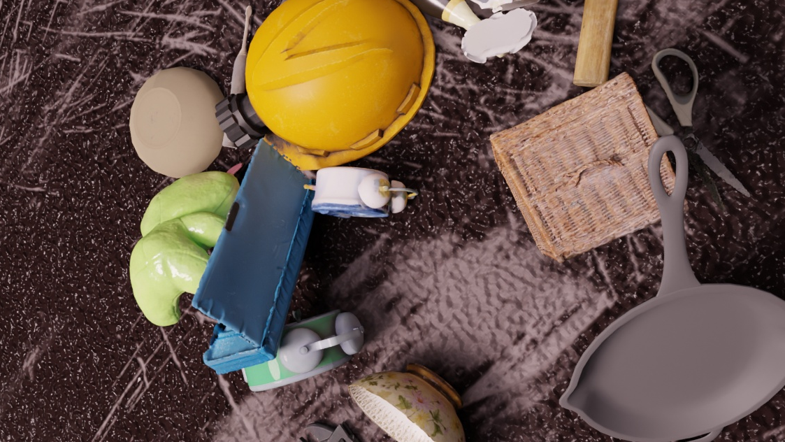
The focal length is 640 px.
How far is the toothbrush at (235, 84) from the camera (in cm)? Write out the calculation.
Opposite edges: (249, 5), (228, 148)
Physical size parallel to the image plane ≈ 18.7 cm
Size in the image = √((249 − 228)² + (148 − 5)²) = 145 px
Depth = focal length × physical size ÷ size in the image = 640 × 18.7 ÷ 145 = 82.5 cm
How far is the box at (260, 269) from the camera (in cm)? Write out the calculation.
Opposite edges: (288, 162), (218, 373)
Physical size parallel to the image plane ≈ 24.0 cm
Size in the image = √((288 − 218)² + (373 − 162)²) = 222 px
Depth = focal length × physical size ÷ size in the image = 640 × 24.0 ÷ 222 = 69.2 cm
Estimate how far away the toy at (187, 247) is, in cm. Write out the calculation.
Opposite edges: (215, 170), (149, 321)
Physical size parallel to the image plane ≈ 19.9 cm
Size in the image = √((215 − 149)² + (321 − 170)²) = 165 px
Depth = focal length × physical size ÷ size in the image = 640 × 19.9 ÷ 165 = 77.2 cm
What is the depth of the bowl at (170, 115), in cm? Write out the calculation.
Opposite edges: (177, 66), (177, 178)
Physical size parallel to the image plane ≈ 14.9 cm
Size in the image = 178 − 66 = 112 px
Depth = focal length × physical size ÷ size in the image = 640 × 14.9 ÷ 112 = 85.1 cm
